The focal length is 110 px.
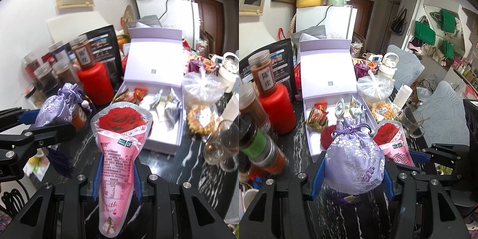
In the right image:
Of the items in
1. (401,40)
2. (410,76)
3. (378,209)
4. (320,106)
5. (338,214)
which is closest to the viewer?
(338,214)

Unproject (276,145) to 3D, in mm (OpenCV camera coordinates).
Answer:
(-207, 64, 225)

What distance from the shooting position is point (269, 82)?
207 mm

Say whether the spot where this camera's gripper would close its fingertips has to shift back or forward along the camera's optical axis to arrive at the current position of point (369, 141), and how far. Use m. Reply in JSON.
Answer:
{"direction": "back", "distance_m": 0.029}

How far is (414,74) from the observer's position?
24.71 inches

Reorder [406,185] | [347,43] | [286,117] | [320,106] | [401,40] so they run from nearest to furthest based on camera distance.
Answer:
[406,185] < [286,117] < [320,106] < [347,43] < [401,40]

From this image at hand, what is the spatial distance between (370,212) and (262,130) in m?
0.365

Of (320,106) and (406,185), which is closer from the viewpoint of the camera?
(406,185)

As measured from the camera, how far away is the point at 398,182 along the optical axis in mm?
71

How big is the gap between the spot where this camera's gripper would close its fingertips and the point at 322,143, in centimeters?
20.4

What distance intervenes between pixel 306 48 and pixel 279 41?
0.156m

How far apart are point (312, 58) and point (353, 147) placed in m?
0.450

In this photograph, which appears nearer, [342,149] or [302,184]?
[302,184]

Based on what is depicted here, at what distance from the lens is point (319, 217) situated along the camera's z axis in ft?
0.665

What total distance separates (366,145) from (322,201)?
264 millimetres

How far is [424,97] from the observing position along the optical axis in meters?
1.598

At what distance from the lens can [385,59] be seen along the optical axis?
0.554m

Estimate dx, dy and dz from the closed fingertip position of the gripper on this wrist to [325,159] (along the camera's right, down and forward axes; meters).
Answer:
(-0.021, -0.004, -0.032)

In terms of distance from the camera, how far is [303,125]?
14.60 inches

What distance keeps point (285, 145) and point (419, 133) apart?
54.1 cm

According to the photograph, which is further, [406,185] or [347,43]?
[347,43]

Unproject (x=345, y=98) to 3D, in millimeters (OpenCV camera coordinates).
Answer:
(-54, -86, 454)

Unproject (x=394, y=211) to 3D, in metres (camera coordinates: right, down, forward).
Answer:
(0.114, 0.276, 0.247)

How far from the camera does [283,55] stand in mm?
262

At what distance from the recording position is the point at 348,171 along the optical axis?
0.085 metres

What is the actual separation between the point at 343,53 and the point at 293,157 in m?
0.462

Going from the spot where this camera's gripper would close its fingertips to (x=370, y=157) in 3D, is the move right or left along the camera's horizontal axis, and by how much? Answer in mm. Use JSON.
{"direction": "right", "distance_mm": 19}
